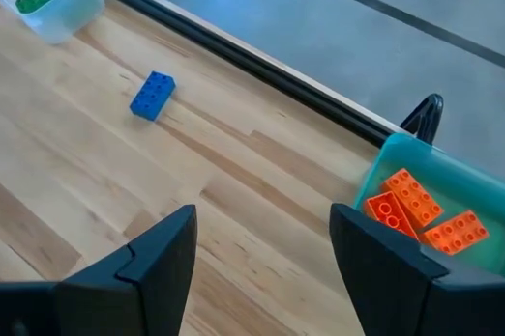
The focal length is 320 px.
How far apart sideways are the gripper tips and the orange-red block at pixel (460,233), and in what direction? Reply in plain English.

That's 0.233m to the right.

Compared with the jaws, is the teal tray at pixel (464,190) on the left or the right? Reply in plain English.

From what I can see, right.

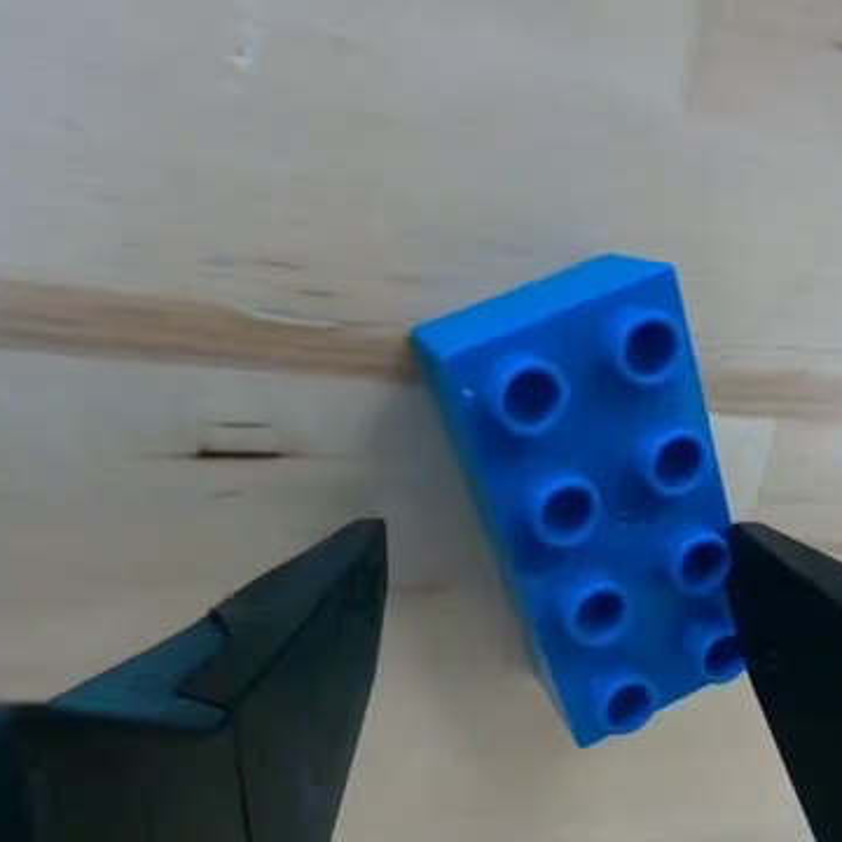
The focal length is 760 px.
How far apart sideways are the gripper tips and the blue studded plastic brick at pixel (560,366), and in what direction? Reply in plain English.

That's 0.003m to the left.

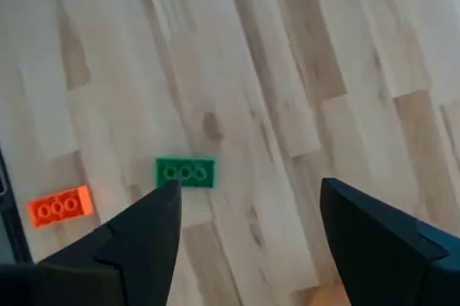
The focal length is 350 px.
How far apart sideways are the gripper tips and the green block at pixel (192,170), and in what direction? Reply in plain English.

That's 0.042m to the left.

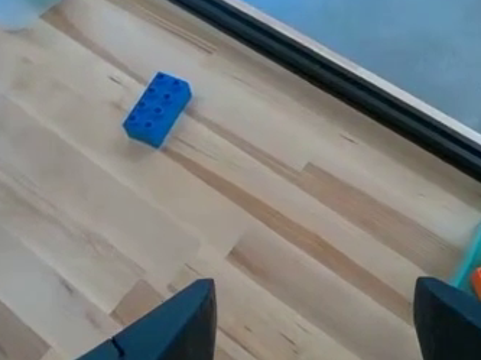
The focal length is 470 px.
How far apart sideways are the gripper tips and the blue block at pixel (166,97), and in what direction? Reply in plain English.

That's 0.111m to the left.

